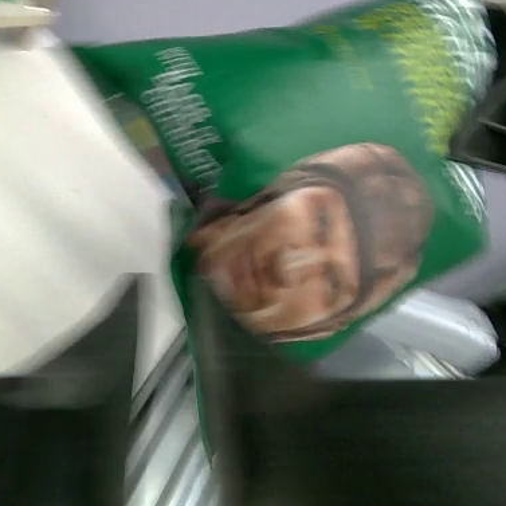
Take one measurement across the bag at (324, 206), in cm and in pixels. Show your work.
Physical size ≈ 13.0 cm
Edge pixels: (280, 28), (355, 326)
Apparent size = √((355 - 280)² + (326 - 28)²) = 307 px
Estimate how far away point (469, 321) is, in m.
0.550
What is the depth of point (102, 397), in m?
0.067
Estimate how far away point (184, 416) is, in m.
0.473
